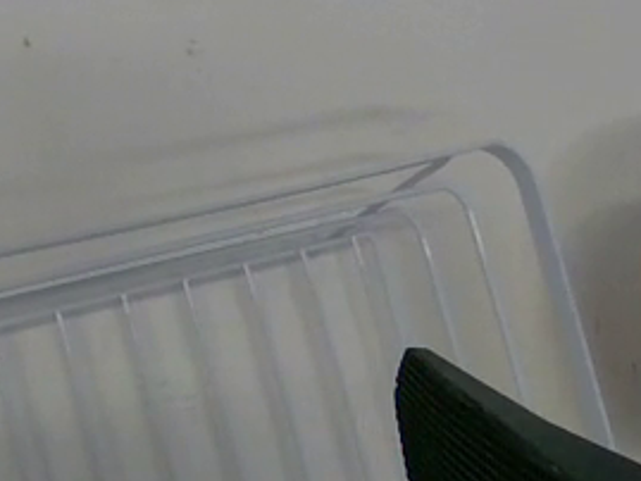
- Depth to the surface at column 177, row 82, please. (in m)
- The surface at column 177, row 82 appears at a camera distance of 0.444 m.
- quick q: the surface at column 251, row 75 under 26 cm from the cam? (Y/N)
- N
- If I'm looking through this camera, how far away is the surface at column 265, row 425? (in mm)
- The surface at column 265, row 425 has a depth from the camera of 434 mm.
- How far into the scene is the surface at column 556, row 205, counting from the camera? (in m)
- The surface at column 556, row 205 is at a depth of 0.557 m.
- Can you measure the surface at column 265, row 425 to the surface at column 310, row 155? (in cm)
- The surface at column 265, row 425 and the surface at column 310, row 155 sit about 13.6 cm from each other.
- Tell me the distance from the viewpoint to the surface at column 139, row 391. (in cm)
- From where the picture was taken, the surface at column 139, row 391 is about 40.4 cm away.
